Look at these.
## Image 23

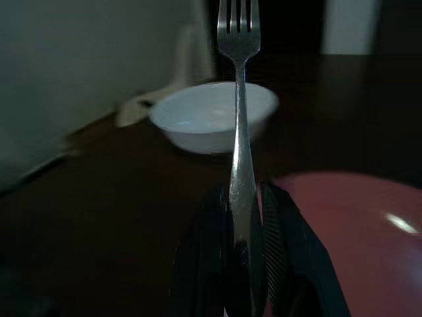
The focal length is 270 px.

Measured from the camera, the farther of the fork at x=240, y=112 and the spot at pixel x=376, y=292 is the spot at pixel x=376, y=292.
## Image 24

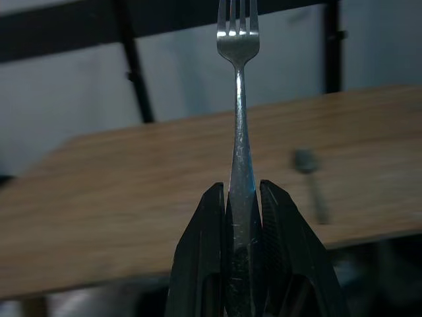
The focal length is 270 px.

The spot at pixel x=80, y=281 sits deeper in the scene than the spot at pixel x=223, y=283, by 193 millimeters.
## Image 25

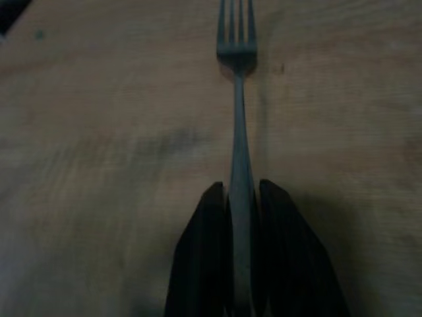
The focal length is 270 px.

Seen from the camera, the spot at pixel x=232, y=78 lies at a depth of 124 millimeters.
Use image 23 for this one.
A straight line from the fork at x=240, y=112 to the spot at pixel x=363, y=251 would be 162 millimeters long.
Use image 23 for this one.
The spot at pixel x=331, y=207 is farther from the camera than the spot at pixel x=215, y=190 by 138 millimeters.
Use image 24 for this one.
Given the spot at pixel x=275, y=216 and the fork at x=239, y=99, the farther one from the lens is the fork at x=239, y=99.
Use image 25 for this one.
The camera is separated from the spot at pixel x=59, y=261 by 100 millimeters.
